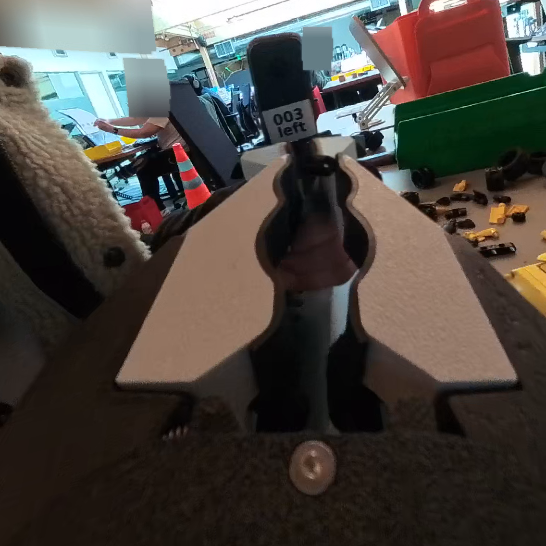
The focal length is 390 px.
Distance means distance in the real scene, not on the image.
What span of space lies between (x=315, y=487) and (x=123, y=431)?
1.14 inches

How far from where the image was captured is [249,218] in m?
0.101

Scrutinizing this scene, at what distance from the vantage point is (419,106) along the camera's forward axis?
681 millimetres

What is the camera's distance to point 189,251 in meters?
0.093

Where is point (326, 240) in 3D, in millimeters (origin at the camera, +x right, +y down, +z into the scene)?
(36, -23, 252)

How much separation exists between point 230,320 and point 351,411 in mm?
195

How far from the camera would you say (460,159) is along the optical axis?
0.539 metres

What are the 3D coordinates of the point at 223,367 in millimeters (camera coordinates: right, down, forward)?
(-8, 15, 71)

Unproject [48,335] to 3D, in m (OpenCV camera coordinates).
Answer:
(-0.152, 0.038, 0.302)

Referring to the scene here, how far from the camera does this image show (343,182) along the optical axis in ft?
0.391

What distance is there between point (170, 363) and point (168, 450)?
0.055ft

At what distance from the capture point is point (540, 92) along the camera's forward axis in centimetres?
45.4

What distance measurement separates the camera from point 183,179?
2.322m

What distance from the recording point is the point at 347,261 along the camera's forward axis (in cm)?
26.2

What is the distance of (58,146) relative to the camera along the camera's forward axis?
0.289 m
